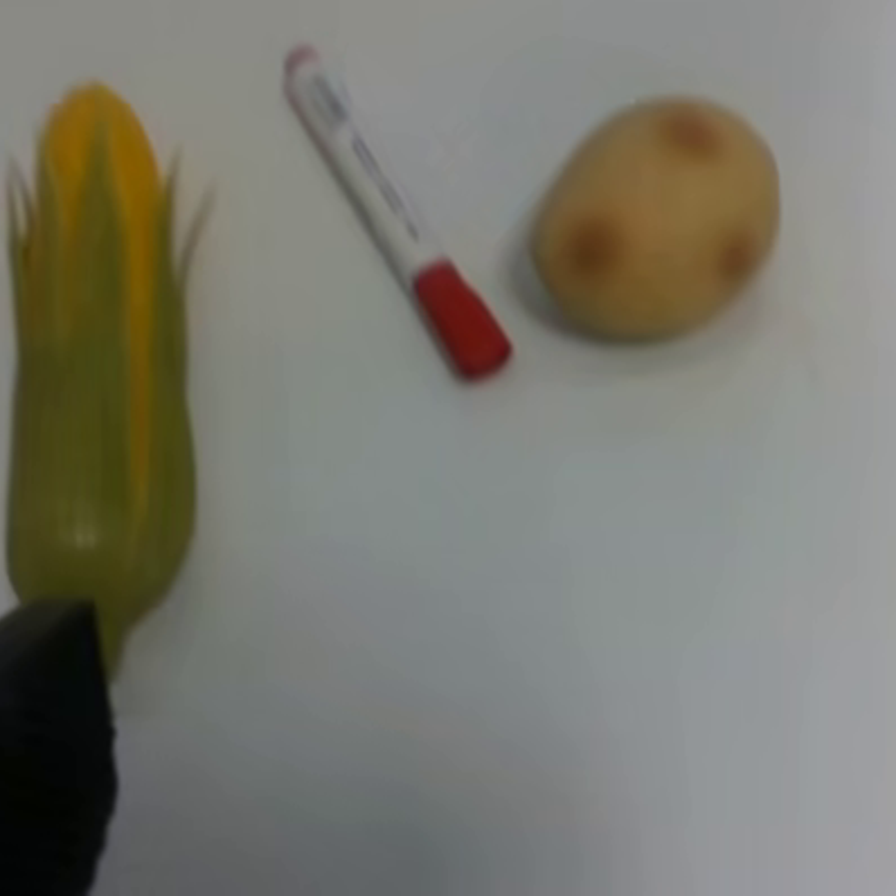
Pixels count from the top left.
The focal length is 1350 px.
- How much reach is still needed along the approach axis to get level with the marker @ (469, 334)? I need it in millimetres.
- 277 mm more.
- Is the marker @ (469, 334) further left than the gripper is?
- yep
